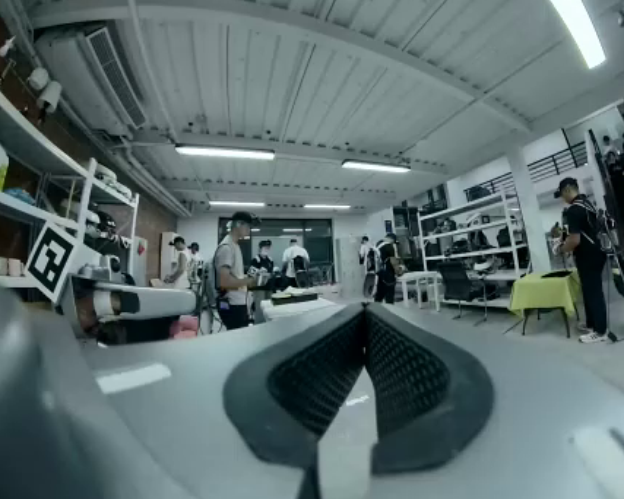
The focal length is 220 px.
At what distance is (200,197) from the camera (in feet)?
19.542

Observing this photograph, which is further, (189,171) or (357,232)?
(357,232)

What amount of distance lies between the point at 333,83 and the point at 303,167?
2.360 meters

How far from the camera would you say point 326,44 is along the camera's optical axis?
1275 millimetres

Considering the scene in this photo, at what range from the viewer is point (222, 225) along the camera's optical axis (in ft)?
21.635

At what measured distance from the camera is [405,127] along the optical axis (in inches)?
107.13

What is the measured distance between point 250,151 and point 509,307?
12.455ft

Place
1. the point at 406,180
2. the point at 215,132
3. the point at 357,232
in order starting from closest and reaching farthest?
1. the point at 215,132
2. the point at 406,180
3. the point at 357,232

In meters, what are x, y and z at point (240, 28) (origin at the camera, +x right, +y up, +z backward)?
(-0.728, 1.754, -1.299)

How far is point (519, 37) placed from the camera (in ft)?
2.778

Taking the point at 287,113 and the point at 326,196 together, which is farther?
the point at 326,196

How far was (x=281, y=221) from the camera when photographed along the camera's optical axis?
616.5cm

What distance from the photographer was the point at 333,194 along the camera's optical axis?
551.8 centimetres

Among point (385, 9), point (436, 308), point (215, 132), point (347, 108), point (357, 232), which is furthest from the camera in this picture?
point (357, 232)

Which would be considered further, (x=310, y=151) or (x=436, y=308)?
(x=436, y=308)

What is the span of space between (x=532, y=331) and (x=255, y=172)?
540.5 cm

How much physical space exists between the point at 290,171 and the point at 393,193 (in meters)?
2.877

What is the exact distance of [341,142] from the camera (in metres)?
3.214

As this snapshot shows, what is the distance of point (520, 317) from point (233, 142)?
5010 mm

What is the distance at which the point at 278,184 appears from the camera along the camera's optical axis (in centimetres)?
529.1

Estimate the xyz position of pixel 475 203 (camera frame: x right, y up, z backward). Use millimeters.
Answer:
(2719, 680, -2992)

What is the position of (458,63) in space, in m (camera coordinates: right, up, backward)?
(1.410, 1.863, -1.395)

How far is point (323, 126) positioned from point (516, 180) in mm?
3376
